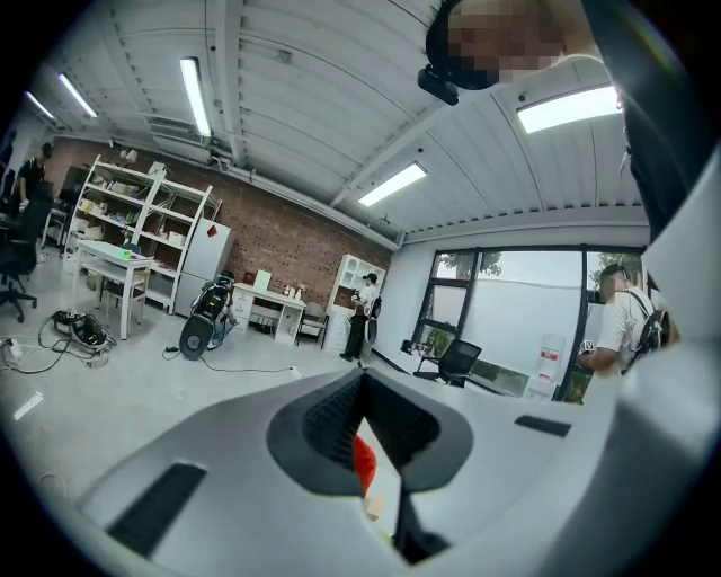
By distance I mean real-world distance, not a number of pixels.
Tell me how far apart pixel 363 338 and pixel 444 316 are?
1.504 metres

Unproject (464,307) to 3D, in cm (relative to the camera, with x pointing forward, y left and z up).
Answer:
(252.9, -168.8, -33.8)

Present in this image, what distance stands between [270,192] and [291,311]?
2138mm

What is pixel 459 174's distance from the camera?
1629 millimetres

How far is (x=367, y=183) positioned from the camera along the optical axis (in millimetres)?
2379

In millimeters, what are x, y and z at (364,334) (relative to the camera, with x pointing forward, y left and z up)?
(2903, -49, -833)

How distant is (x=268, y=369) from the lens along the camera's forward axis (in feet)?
5.473

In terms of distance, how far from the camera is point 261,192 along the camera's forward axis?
262.3cm

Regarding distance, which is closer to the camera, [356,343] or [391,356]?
[356,343]

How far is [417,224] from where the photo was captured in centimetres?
322.9

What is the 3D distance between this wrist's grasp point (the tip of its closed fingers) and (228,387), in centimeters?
172.6

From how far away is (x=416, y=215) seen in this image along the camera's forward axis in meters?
2.919

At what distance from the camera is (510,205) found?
5.612 ft

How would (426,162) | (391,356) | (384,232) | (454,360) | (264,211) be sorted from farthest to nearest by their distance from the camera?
(384,232)
(391,356)
(264,211)
(454,360)
(426,162)

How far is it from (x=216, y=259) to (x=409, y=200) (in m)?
3.040

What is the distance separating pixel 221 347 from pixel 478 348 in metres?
3.052

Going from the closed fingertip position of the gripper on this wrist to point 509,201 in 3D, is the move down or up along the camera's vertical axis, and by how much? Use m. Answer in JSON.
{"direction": "up", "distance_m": 1.161}

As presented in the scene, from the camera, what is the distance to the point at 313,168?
2.303 metres

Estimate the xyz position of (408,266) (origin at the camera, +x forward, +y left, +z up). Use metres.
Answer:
(3.669, -1.034, 0.443)

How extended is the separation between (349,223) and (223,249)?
2.197 metres

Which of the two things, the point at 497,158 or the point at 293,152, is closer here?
the point at 497,158

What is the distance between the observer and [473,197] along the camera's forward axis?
1908 millimetres

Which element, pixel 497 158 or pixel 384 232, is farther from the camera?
pixel 384 232

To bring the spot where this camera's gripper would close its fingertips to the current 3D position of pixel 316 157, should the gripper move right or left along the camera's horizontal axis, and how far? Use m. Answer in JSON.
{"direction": "left", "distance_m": 0.657}

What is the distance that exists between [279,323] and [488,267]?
11.628 feet

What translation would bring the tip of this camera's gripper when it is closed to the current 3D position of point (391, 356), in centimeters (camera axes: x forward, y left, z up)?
(320.5, -60.4, -139.0)

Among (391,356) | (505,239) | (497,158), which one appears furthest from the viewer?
(391,356)
